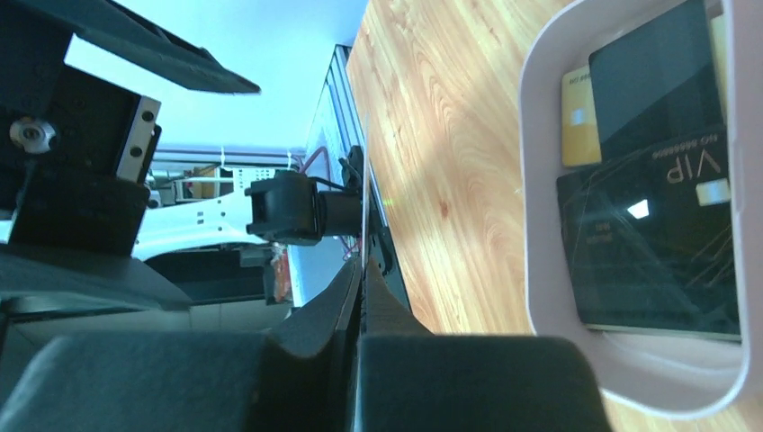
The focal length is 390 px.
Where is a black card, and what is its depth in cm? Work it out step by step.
Pixel: (652, 69)
Opposite edges: (644, 24), (662, 141)
Apparent size = √((662 - 644)² + (141 - 24)²) = 118 px
Physical size ≈ 5.7 cm
Distance from the camera = focal length · physical size / apparent size = 390 · 5.7 / 118 = 18.8 cm
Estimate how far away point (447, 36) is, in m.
0.364
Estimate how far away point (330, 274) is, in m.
0.712
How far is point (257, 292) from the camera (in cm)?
418.7
